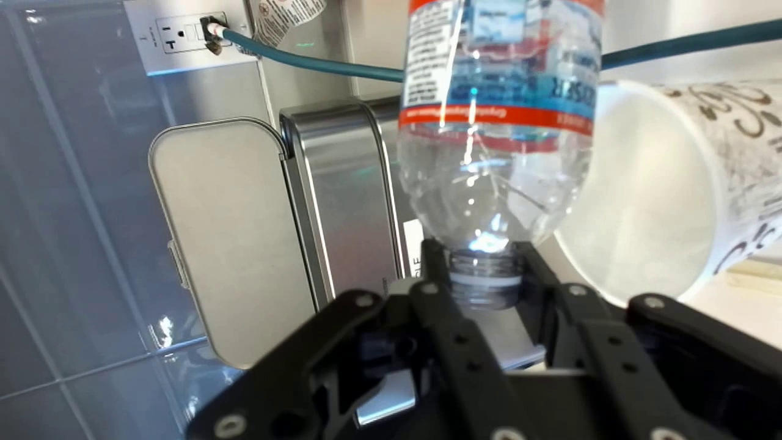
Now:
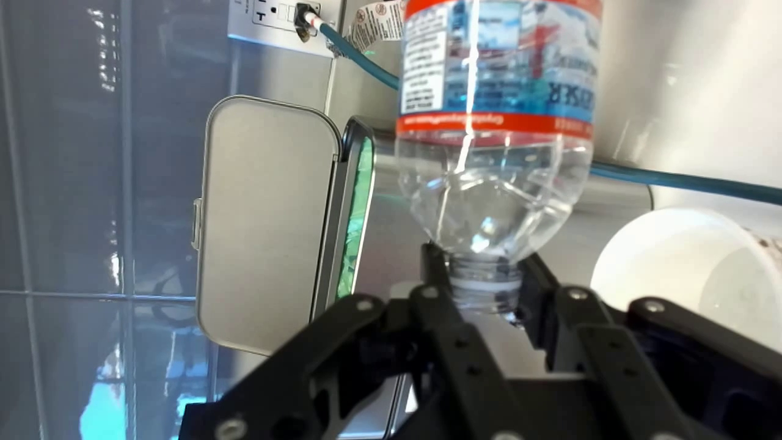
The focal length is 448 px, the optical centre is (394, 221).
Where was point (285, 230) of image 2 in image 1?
[261, 241]
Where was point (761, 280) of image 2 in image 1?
[677, 128]
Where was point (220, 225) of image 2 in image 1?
[200, 258]
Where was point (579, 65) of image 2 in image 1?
moved
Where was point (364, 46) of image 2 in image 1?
[279, 38]
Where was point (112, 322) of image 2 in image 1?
[148, 381]
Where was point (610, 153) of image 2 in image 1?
hidden
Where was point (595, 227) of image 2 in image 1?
hidden
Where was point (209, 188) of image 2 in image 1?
[176, 227]
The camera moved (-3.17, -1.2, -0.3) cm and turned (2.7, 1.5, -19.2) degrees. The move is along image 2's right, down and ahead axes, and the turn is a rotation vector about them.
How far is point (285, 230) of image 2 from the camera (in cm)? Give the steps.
In image 1: (261, 241)
Lens distortion: small
With the camera's turn undone = (261, 241) rotated by (-2.7, -1.5, 19.2) degrees = (246, 215)
Parallax in x = 246 − 285 = -39 px
Pixels from centre = 246 − 394 = -148 px
Depth = (focal length × move right − pixels from centre × move ahead) / parallax = (448 × (-3.17) − (-148) × (-0.3)) / (-39) = (-1420.16 − 44.4) / (-39) = -1464.56 / (-39) = 37.6 cm
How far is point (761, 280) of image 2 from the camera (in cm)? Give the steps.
In image 1: (677, 128)
Lens distortion: small
With the camera's turn undone = (677, 128) rotated by (-2.7, -1.5, 19.2) degrees = (671, 245)
Parallax in x = 671 − 761 = -90 px
Pixels from centre = 671 − 394 = 277 px
Depth = (focal length × move right − pixels from centre × move ahead) / parallax = (448 × (-3.17) − 277 × (-0.3)) / (-90) = (-1420.16 − (-83.1)) / (-90) = -1337.06 / (-90) = 14.9 cm
